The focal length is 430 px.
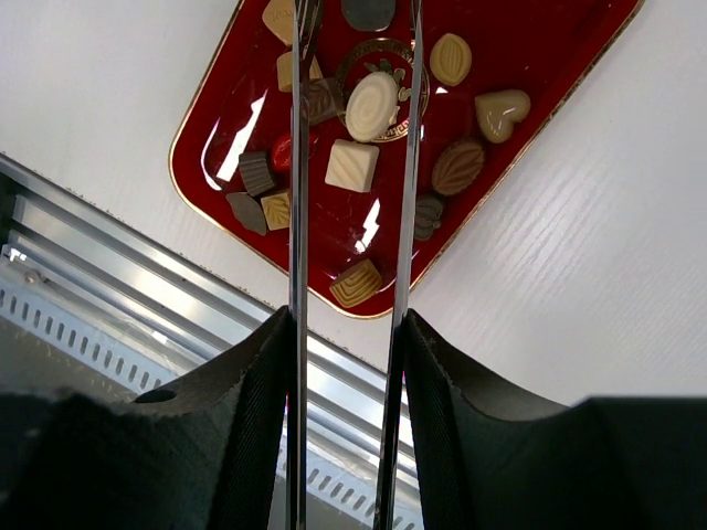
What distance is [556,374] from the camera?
0.917 feet

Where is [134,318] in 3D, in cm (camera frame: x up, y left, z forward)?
(-4.1, 16.7, 32.6)

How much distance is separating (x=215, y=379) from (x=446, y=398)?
4.6 cm

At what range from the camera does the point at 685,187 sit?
23.1cm

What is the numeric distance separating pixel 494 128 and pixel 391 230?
0.082 metres

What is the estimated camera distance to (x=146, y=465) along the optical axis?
0.049 metres

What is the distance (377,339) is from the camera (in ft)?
0.970

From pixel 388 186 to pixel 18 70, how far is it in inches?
10.00

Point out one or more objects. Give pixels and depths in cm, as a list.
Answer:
- red tray (542, 55): 22.2 cm

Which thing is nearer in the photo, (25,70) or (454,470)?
(454,470)

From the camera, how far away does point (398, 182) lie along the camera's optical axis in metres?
0.256

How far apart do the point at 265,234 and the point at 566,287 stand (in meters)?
0.187

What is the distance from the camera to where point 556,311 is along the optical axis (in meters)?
0.266

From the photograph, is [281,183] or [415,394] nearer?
[415,394]

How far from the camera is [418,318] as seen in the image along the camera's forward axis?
13.3 centimetres

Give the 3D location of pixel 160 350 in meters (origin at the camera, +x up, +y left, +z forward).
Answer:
(-0.066, 0.149, 0.330)

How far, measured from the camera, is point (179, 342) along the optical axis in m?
0.325

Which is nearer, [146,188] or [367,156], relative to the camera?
[367,156]
